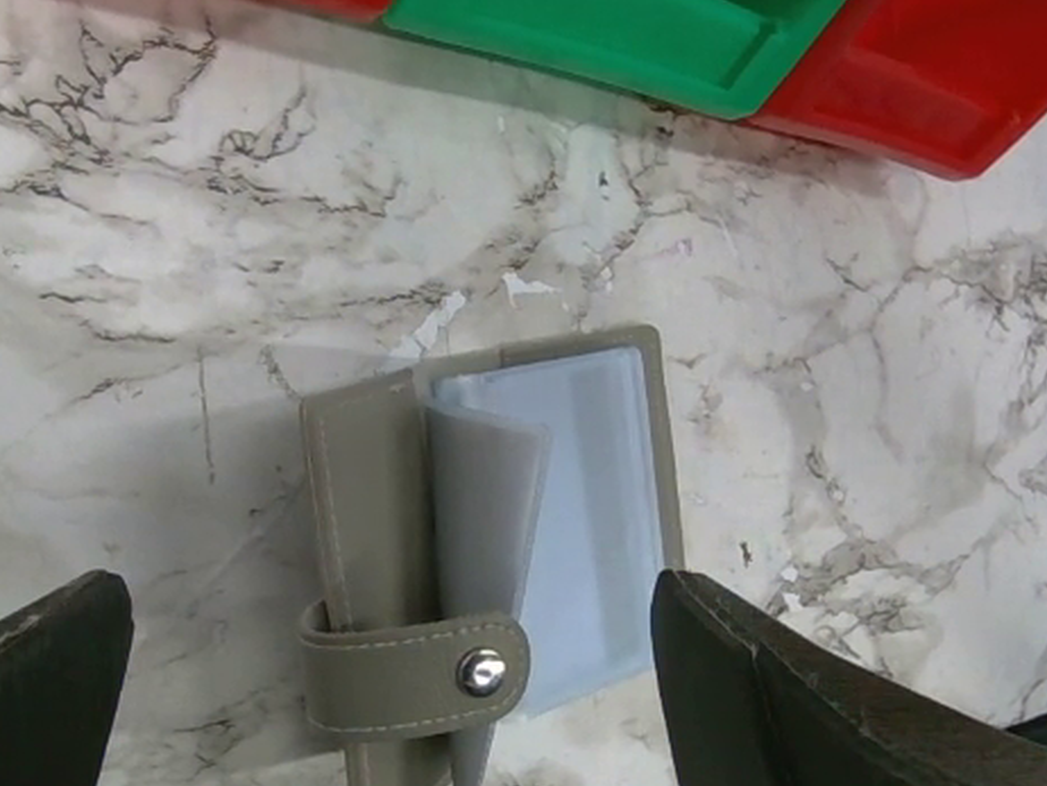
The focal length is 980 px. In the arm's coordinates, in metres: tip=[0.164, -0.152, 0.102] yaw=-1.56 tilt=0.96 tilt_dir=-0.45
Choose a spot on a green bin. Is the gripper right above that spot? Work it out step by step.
Green bin: at (669, 5)
Spot straight below the gripper: (188, 534)
Gap right in the picture ≈ 0.105 m
Gap up in the picture ≈ 0.128 m
Picture right, in the arm's axes = (cos(yaw), sin(yaw)) = (cos(-1.56), sin(-1.56)) = (0.011, -1.000)
Picture up, in the arm's axes = (-sin(yaw), cos(yaw)) = (1.000, 0.011)
Move = gap right × picture right + gap up × picture up = 0.105 × (0.011, -1.000) + 0.128 × (1.000, 0.011) = (0.129, -0.104) m
Goal = tip + move = (0.164, -0.152) + (0.129, -0.104) = (0.293, -0.256) m
Distance to move = √(0.129² + (-0.104)²) = 0.166 m
Lined up (within 0.02 m)? 0.166 ≥ 0.02, so no
